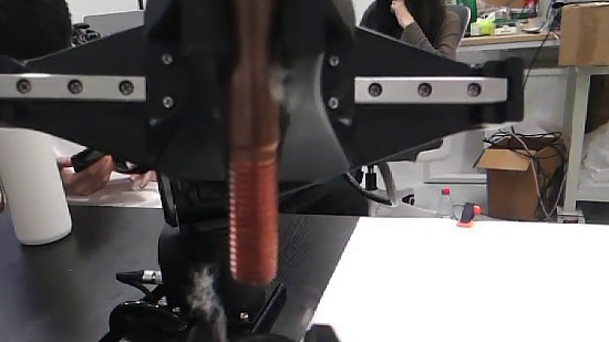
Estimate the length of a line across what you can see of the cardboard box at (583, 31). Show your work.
Physical span ≈ 22.6 cm
Endpoints: (583, 4), (583, 65)
Span in the image = 65 − 4 = 61 px
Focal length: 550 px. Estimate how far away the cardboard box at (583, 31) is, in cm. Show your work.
Depth = focal length × physical span ÷ span in the image = 550 × 22.6 ÷ 61 = 203.8 cm
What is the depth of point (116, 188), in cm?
115.8
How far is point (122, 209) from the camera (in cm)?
89.8
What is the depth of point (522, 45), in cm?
278.5
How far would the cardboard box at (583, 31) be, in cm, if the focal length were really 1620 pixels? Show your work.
Depth = focal length × physical span ÷ span in the image = 1620 × 22.6 ÷ 61 = 600.2 cm
